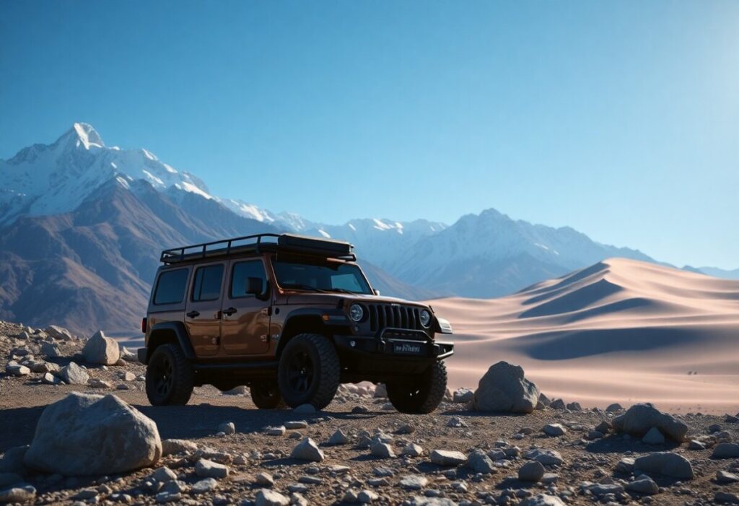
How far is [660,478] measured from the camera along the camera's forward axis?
21.9 ft

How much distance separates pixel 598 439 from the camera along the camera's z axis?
29.1ft

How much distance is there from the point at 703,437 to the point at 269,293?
557 centimetres

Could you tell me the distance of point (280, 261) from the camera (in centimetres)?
1068

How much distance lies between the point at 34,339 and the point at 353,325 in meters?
13.2

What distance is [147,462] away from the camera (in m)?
6.23

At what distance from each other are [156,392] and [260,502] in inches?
275

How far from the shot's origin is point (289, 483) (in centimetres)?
594

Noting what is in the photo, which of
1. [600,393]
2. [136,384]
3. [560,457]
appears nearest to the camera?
[560,457]

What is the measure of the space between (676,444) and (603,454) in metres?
1.47

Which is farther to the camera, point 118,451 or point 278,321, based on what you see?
point 278,321

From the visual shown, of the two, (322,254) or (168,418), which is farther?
(322,254)

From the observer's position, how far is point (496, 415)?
11.7 meters

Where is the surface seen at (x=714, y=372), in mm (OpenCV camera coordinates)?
(27933, 9690, 62938)

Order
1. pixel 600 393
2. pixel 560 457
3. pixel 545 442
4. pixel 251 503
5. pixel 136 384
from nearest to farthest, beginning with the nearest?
pixel 251 503, pixel 560 457, pixel 545 442, pixel 136 384, pixel 600 393

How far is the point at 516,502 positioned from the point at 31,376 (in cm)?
1160

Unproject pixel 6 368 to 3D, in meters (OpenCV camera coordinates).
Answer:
(-6.78, 2.16, 14.55)

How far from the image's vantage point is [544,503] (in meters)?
5.27

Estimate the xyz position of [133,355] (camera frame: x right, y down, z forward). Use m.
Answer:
(-5.88, 2.56, 19.42)

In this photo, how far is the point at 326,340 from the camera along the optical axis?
956cm

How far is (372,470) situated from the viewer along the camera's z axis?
6449mm

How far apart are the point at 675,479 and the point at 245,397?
10.9 metres

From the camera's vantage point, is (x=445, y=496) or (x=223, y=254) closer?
(x=445, y=496)
